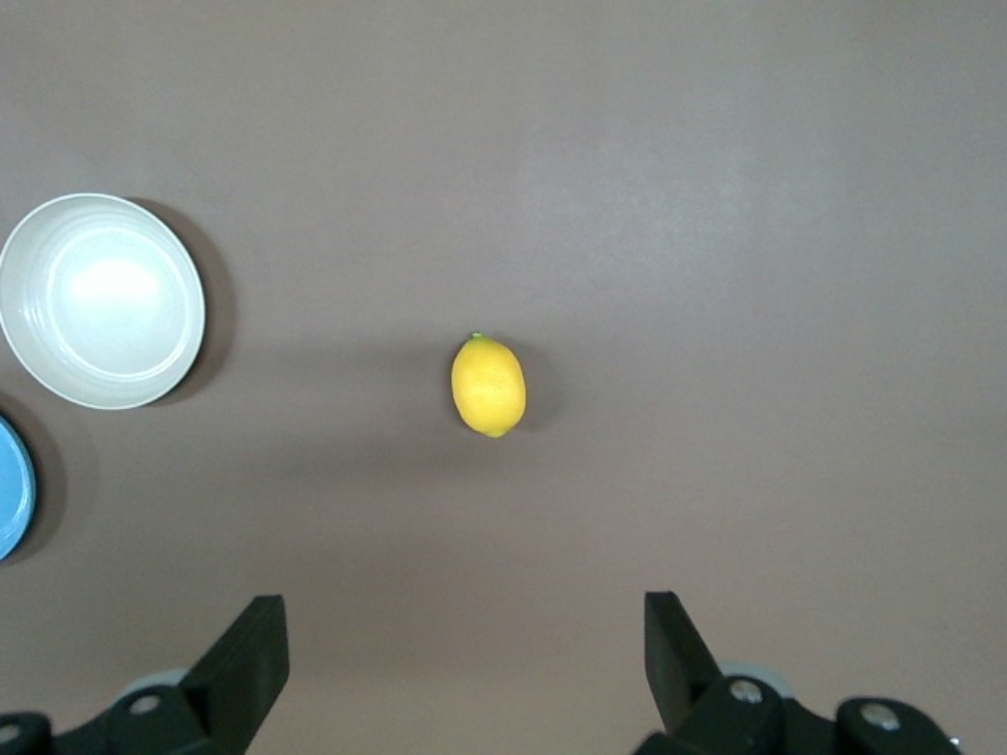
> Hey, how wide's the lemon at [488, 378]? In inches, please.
Around 2.7in across.
